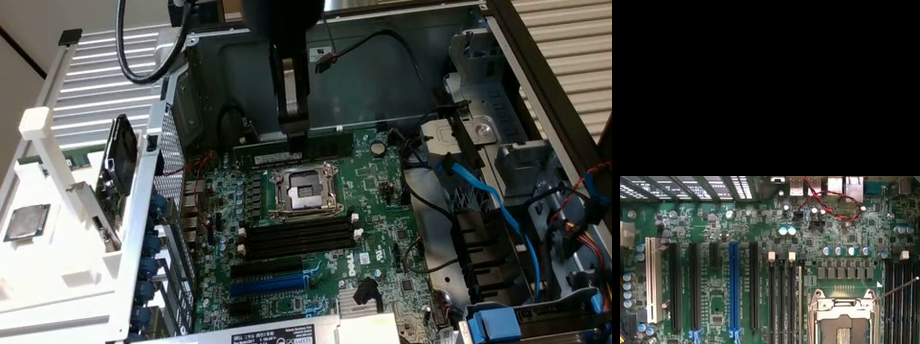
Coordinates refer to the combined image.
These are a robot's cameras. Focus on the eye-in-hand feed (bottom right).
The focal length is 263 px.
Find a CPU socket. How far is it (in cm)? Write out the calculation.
Location: (845, 337)
Endpoints: (808, 335), (878, 335)
Size in the image = 878 - 808 = 70 px
True size ~ 7.7 cm
Distance = focal length * true size / size in the image = 263 * 7.7 / 70 = 28.9 cm
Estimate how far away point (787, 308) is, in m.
0.278
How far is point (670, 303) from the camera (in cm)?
26.9
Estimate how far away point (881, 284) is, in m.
0.283
